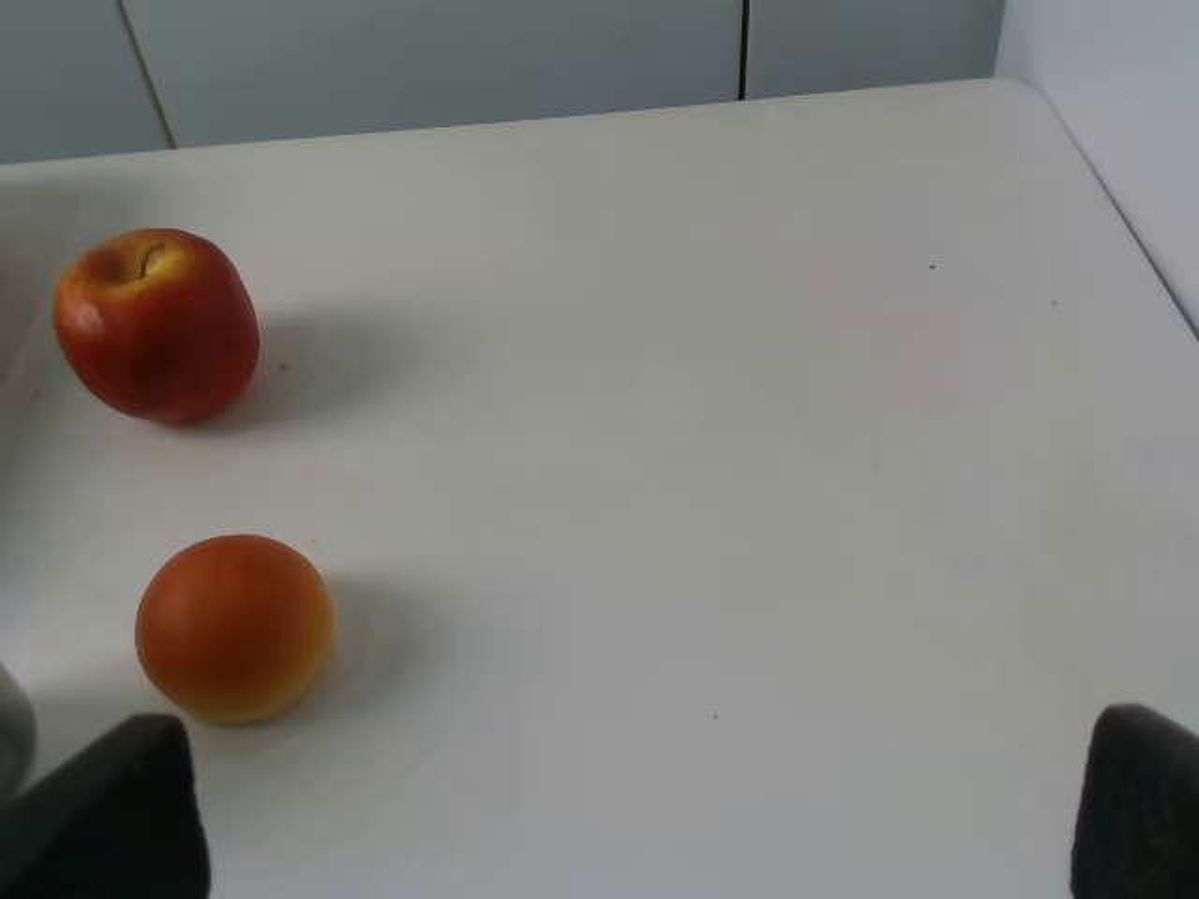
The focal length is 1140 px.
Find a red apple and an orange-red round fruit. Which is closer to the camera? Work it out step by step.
Red apple: at (160, 326), depth: about 47.7 cm
Orange-red round fruit: at (233, 626), depth: about 38.9 cm
Depths: 38.9 < 47.7
Closer to the camera: orange-red round fruit
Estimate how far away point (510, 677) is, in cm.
42.6
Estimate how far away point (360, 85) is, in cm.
78.8
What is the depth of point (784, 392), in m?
0.514
